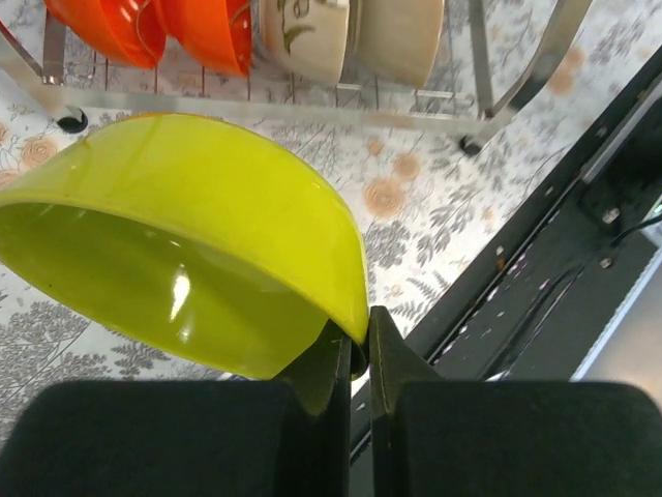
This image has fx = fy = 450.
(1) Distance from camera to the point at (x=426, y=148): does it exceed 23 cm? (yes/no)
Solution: Yes
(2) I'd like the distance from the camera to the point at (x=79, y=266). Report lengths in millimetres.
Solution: It's roughly 161 mm from the lens.
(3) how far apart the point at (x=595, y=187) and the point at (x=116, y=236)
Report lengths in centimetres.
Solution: It comes to 47.5 cm.
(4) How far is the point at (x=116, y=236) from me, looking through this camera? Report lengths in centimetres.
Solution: That's 16.8 cm.
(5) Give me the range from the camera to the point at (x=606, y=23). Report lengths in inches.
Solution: The depth is 20.4 in.
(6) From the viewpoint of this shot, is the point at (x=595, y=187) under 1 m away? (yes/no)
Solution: Yes
